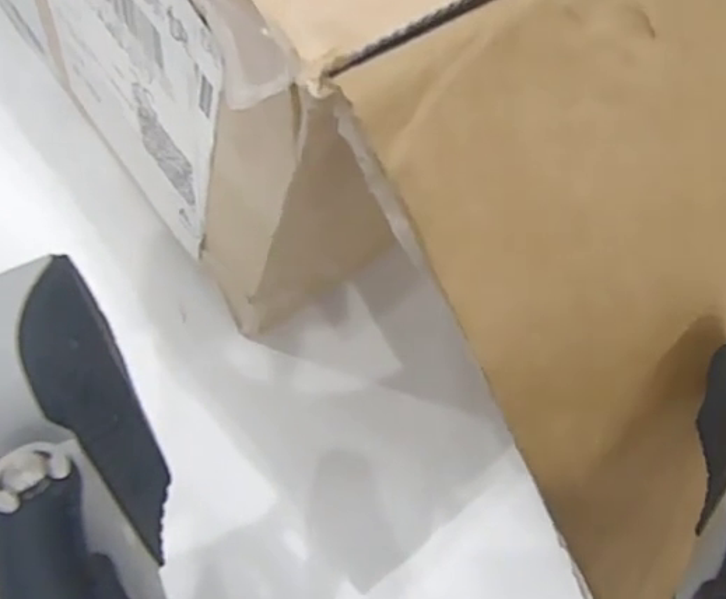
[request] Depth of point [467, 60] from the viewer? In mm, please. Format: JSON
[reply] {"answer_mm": 98}
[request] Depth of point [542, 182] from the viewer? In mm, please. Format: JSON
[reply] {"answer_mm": 108}
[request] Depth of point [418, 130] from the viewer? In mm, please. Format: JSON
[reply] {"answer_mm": 96}
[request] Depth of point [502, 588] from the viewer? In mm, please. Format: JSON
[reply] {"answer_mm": 246}
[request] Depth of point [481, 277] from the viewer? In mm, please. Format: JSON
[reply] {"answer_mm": 105}
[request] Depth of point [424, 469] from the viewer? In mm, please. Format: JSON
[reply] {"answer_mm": 246}
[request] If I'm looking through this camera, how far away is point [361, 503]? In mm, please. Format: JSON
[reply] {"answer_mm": 237}
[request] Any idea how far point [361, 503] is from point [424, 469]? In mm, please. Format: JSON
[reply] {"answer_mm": 26}
